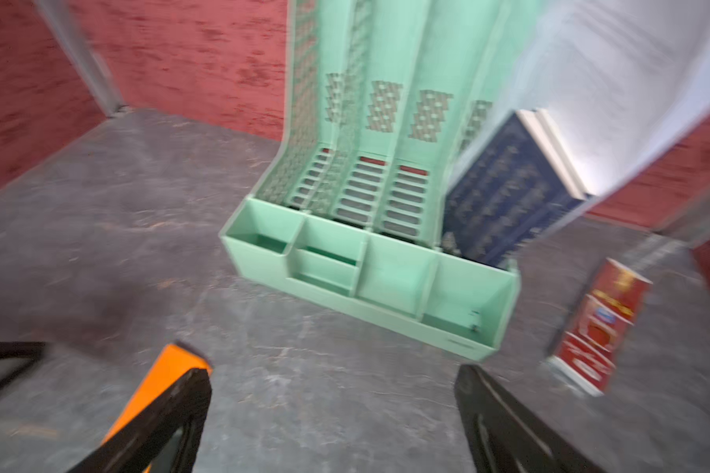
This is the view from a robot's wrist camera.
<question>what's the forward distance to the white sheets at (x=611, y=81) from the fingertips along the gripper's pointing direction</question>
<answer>approximately 7.3 inches</answer>
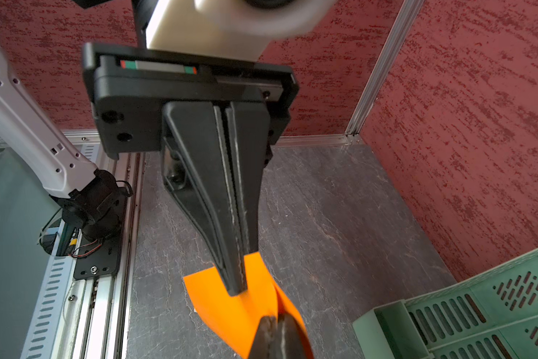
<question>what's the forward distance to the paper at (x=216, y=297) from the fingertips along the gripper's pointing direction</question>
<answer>approximately 1.1 inches</answer>
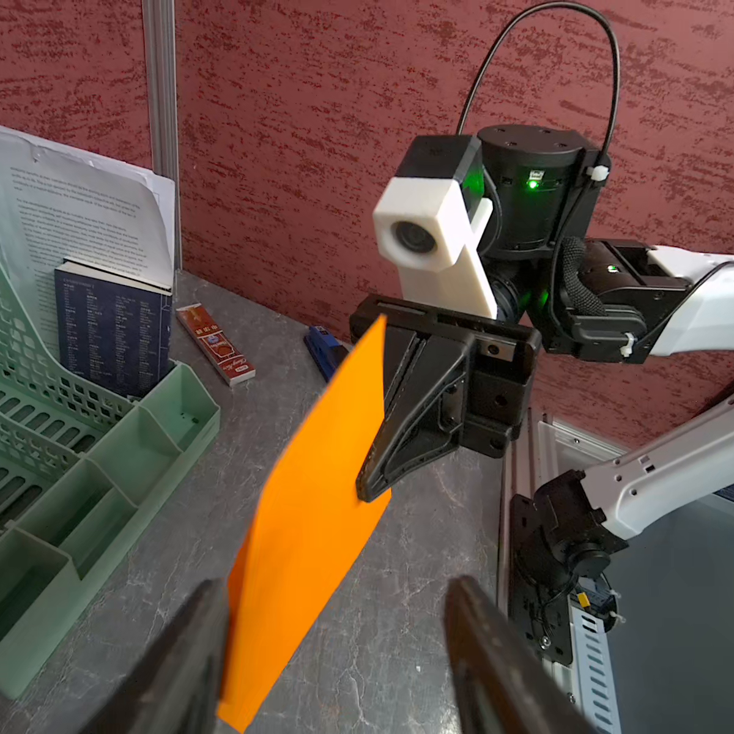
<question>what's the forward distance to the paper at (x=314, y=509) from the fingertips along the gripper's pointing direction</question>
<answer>approximately 1.8 inches</answer>
